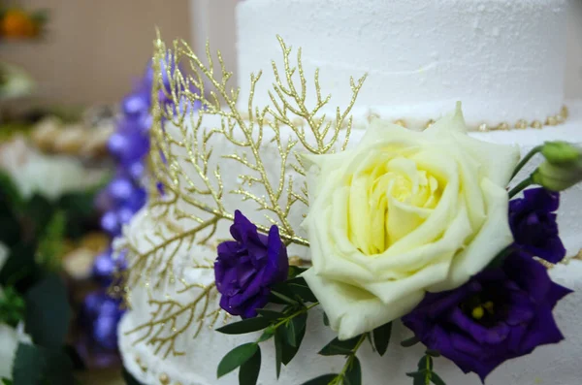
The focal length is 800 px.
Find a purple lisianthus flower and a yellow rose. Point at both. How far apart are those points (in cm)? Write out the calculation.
Purple lisianthus flower: at (490, 316), depth ≈ 34.1 cm
Yellow rose: at (403, 219), depth ≈ 32.7 cm
Offset in the image plane ≈ 5.7 cm
Depth offset = 34.1 − 32.7 = 1.4 cm
Distance = √(offset in the image plane² + depth offset²) = √(5.7² + 1.4²) = 5.9 cm
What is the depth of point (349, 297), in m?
0.340
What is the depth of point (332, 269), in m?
0.327
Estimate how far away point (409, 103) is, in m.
0.441
